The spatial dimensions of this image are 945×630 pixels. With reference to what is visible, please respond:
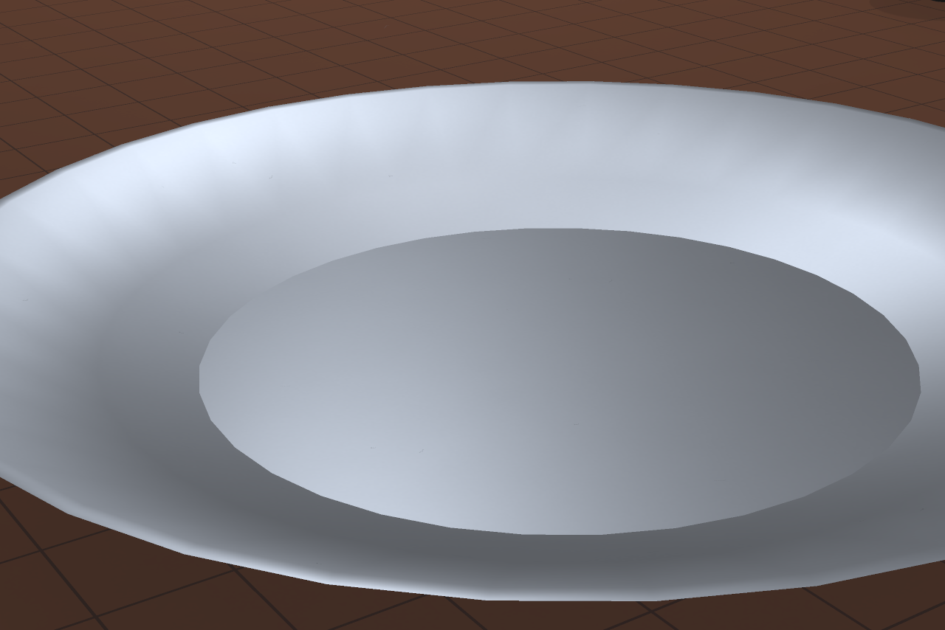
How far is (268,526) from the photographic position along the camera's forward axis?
0.816 ft

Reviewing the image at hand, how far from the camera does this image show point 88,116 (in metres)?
0.49

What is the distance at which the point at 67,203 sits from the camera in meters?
0.36

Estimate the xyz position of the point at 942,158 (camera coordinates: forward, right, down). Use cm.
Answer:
(37.5, 10.4, -3.5)

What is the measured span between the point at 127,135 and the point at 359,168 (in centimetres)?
10.2

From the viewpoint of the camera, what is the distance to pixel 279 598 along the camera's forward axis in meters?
0.26

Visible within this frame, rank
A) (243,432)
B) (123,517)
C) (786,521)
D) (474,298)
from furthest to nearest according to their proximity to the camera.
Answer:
(474,298)
(243,432)
(786,521)
(123,517)

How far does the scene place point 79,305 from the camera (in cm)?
32.6

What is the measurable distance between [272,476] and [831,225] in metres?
0.15

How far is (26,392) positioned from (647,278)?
13.6cm

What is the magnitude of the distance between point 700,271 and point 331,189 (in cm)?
8.8

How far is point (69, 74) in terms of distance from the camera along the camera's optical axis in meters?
0.53

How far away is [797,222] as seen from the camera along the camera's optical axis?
14.80 inches

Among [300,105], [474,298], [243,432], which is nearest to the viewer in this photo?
[243,432]

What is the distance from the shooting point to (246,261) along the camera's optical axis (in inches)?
14.27

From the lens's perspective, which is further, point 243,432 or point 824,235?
point 824,235

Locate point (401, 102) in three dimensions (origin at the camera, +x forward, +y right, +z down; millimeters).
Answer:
(415, -17, -52)

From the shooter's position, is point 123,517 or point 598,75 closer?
point 123,517

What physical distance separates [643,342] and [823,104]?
4.15 inches

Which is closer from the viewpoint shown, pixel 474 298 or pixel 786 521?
pixel 786 521

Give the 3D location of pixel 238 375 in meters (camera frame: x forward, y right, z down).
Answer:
(0.318, -0.044, 0.011)

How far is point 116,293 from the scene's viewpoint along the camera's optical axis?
337mm

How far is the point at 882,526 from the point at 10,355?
15.0cm
